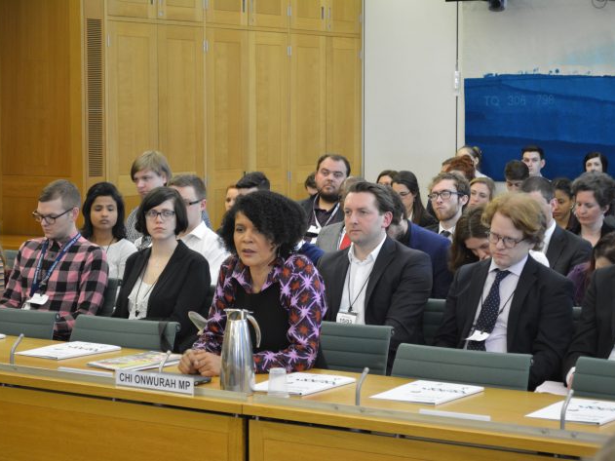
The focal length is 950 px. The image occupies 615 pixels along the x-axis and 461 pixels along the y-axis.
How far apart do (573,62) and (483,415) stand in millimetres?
9059

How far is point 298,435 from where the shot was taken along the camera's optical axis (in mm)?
2891

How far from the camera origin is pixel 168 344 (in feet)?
13.7

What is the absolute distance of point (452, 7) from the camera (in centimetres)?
1161

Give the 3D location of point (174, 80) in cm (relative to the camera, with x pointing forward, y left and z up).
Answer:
(1001, 140, 159)

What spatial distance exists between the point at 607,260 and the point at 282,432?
2.10 m

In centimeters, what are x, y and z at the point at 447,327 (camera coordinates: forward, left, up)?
(423, -63, -44)

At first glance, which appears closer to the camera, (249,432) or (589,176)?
(249,432)

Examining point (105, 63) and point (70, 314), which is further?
point (105, 63)

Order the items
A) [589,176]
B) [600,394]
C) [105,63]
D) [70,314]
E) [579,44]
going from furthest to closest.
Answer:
[579,44]
[105,63]
[589,176]
[70,314]
[600,394]

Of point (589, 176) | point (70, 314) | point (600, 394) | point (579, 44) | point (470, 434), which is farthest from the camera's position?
point (579, 44)

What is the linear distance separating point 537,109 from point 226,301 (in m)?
8.36

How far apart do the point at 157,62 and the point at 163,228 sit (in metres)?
5.24

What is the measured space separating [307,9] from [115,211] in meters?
6.01

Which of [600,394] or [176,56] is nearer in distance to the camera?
[600,394]

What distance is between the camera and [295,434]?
9.50 feet

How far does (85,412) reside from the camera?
325 cm

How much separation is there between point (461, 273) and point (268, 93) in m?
6.97

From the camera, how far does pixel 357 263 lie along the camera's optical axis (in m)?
4.69

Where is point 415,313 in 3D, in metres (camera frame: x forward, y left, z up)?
(4.46, -0.51, -0.39)

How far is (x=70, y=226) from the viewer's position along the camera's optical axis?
5.13 metres

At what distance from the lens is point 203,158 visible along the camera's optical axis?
10361 millimetres

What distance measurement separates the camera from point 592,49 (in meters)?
10.9
